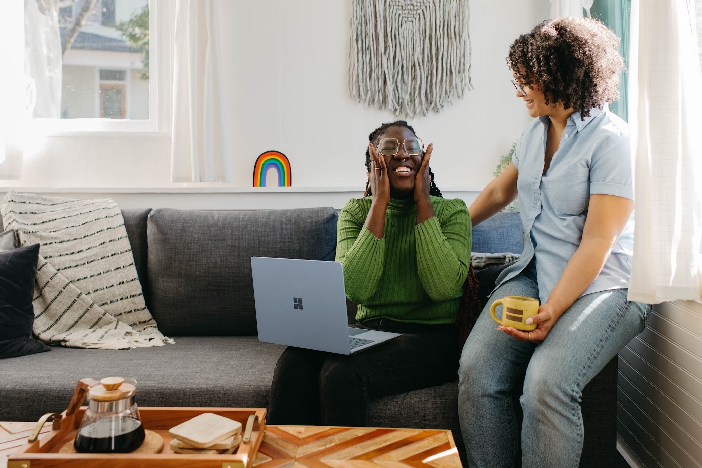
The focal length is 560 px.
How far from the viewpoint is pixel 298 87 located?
2.62m

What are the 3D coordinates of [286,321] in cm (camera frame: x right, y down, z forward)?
(-17, 23, 147)

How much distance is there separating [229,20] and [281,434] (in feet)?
6.83

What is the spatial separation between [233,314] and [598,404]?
1.21 meters

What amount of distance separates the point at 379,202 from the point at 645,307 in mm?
744

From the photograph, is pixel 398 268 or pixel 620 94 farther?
pixel 620 94

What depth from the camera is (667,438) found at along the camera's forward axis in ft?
4.73

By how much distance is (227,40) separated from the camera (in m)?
2.58

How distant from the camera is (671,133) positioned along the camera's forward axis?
1.25m

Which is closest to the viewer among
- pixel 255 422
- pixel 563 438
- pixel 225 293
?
pixel 255 422

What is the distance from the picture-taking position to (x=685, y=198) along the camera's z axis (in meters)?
1.26

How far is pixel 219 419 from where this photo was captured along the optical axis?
977 mm

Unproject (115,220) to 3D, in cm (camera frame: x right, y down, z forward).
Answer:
(-88, -5, 209)

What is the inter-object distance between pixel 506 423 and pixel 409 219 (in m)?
0.65

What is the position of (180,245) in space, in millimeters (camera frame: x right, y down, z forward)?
(-621, 41, 2043)

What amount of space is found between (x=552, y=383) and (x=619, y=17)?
151 centimetres

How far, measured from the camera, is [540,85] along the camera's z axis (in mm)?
1487

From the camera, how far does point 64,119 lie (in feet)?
8.57

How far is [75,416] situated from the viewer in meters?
1.01

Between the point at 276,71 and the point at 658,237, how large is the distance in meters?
1.86

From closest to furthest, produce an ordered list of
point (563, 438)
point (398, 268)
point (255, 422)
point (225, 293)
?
point (255, 422) < point (563, 438) < point (398, 268) < point (225, 293)

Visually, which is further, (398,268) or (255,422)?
(398,268)

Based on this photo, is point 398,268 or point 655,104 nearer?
point 655,104
